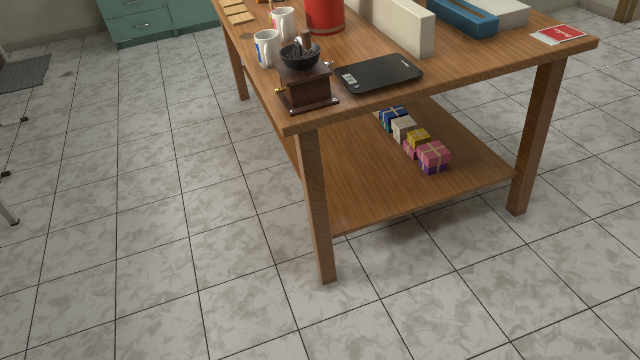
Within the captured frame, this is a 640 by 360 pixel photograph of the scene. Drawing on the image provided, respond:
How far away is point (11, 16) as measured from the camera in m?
3.789

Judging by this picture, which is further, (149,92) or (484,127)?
(149,92)

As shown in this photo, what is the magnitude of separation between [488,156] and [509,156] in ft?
1.302

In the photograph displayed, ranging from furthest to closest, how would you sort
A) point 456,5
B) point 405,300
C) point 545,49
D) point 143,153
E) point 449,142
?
point 143,153, point 449,142, point 405,300, point 456,5, point 545,49

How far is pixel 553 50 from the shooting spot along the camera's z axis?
129.5 centimetres

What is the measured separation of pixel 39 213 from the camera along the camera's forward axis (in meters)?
2.173

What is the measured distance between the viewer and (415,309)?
1.552 m

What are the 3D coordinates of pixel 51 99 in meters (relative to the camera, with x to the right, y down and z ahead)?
(-1.890, -0.567, 3.122)

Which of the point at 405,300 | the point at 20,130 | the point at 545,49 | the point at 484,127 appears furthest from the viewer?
the point at 20,130

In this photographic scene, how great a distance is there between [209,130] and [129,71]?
47.88 inches

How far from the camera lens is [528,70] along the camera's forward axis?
8.957ft

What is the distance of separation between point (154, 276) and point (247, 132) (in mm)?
1024

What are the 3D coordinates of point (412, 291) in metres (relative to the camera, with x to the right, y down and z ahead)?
(0.335, 0.404, 1.609)

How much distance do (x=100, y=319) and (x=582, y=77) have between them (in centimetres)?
277.9

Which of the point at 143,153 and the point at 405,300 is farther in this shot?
the point at 143,153

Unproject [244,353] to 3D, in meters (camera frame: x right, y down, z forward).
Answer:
(-0.254, 0.584, 1.493)

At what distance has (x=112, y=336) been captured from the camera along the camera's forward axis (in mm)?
1598

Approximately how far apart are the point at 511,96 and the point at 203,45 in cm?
236.9

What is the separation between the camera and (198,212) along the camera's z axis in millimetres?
2056

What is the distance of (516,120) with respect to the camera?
92.31 inches

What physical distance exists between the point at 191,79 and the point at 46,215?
54.34 inches

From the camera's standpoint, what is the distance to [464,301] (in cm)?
155.5
